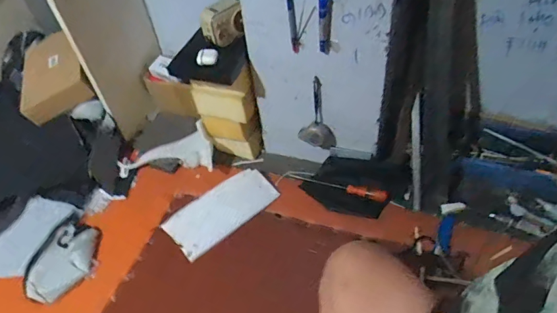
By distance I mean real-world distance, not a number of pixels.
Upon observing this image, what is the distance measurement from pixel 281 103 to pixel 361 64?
224 mm

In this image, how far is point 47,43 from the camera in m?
1.30

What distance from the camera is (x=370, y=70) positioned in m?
1.02

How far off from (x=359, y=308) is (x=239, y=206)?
1.716 feet

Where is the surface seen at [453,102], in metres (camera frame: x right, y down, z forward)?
(0.505, -0.154, 1.214)

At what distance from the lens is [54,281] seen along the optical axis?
0.99m

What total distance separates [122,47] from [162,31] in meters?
0.13

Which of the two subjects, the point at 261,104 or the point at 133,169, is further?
the point at 133,169

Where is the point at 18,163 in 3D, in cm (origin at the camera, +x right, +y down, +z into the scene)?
(-66.8, 1.8, 108.3)

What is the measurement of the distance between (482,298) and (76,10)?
3.763ft

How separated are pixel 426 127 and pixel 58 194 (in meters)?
1.05

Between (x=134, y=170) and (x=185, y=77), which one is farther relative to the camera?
(x=134, y=170)

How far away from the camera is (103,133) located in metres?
1.25

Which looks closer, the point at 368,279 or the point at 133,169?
the point at 368,279

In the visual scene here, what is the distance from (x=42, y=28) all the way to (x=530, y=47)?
1613 millimetres

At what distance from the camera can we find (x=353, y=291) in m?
0.69

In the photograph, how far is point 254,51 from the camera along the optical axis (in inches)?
39.87

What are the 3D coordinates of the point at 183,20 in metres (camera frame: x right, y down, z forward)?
(-0.295, -0.423, 1.305)

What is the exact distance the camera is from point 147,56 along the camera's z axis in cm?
132.5

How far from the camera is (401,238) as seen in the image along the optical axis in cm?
105.2

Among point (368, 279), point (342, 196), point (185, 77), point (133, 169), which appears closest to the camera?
point (368, 279)

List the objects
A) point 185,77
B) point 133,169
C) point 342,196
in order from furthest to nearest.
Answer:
point 133,169, point 342,196, point 185,77

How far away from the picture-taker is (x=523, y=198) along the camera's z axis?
3.687ft
